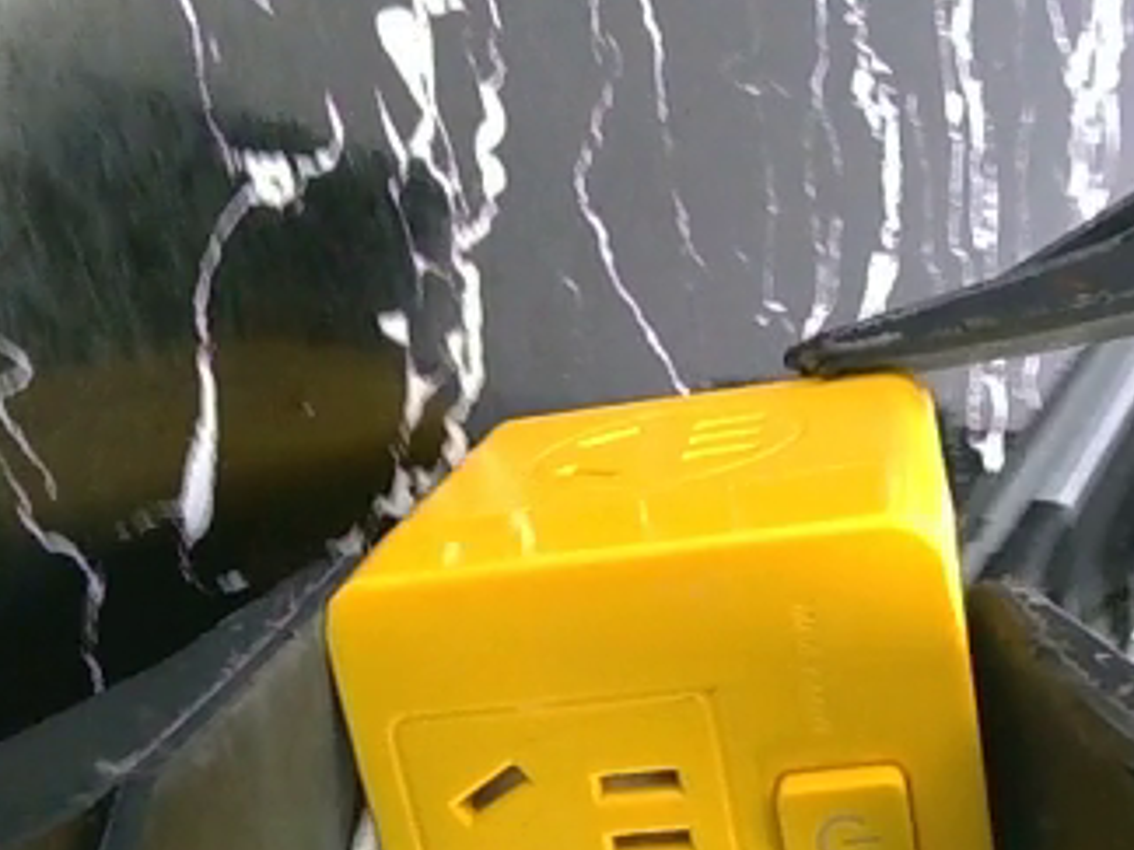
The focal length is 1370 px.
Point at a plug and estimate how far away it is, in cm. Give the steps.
Position in the image: (656, 655)
Opposite edges: (369, 790), (973, 718)
Apparent size = sqrt((973 - 369)**2 + (790 - 718)**2) = 608 px
True size ~ 5.6 cm
Depth = focal length * true size / apparent size = 1370 * 5.6 / 608 = 12.6 cm
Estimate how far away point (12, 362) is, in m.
0.122
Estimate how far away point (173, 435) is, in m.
0.138
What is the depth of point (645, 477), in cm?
14.1
